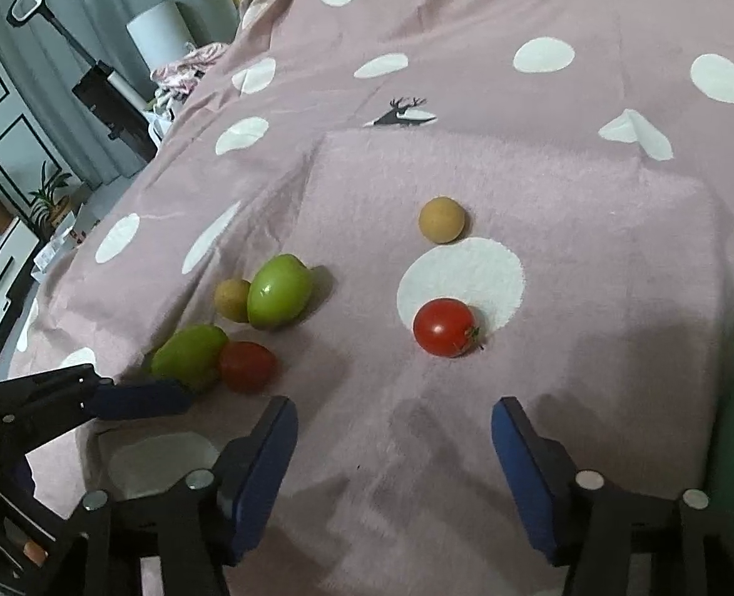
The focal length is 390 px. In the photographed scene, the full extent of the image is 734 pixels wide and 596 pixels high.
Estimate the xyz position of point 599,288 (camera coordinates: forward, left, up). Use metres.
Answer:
(0.159, -0.110, 0.005)

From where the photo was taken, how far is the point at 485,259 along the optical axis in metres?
0.203

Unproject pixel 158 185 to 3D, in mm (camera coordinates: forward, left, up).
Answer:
(404, 255, 136)

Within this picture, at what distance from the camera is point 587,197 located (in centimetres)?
18.6

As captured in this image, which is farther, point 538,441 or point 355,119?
point 355,119

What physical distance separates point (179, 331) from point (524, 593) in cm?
22.9

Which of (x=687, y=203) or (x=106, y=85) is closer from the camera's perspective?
(x=687, y=203)

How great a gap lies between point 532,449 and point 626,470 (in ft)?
0.186

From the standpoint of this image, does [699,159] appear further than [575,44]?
No

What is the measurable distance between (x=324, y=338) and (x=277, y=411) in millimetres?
105

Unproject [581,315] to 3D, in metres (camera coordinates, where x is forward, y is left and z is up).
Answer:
(0.156, -0.098, -0.008)

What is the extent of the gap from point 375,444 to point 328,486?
1.15 inches

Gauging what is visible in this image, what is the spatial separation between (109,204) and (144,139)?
0.713m

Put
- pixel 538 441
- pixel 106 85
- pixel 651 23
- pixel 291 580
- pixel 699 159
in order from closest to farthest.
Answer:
pixel 538 441 < pixel 291 580 < pixel 699 159 < pixel 651 23 < pixel 106 85

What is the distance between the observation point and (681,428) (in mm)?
95

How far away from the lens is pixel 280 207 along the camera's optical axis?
0.261 meters

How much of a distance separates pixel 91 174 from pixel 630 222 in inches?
100.85

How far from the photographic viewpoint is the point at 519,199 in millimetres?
208

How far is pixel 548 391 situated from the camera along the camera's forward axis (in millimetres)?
144

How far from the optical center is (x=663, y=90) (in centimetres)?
24.2

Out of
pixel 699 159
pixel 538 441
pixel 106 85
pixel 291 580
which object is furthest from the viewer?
pixel 106 85

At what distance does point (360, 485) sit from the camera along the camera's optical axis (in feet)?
0.503

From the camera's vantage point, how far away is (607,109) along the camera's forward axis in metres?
0.247
